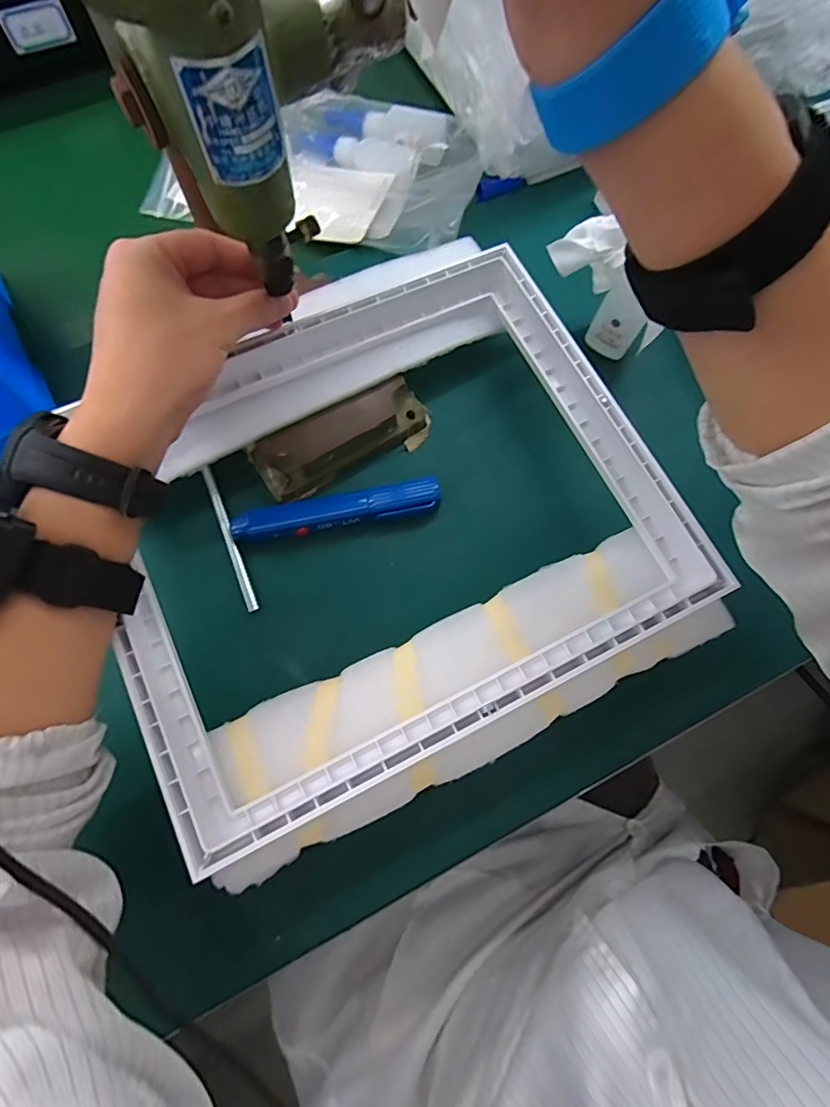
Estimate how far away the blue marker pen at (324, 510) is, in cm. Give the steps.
Edges: (231, 531), (442, 494)
Real size across the line of sight ≈ 14.8 cm
Apparent size = √((442 - 231)² + (531 - 494)²) = 214 px
Focal length ≈ 510 px
Distance = focal length · real size / apparent size = 510 · 14.8 / 214 = 35.3 cm
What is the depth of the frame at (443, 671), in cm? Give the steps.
Edges: (127, 697), (630, 421)
Real size across the line of sight ≈ 34.4 cm
Apparent size = √((630 - 127)² + (697 - 421)²) = 574 px
Distance = focal length · real size / apparent size = 510 · 34.4 / 574 = 30.6 cm
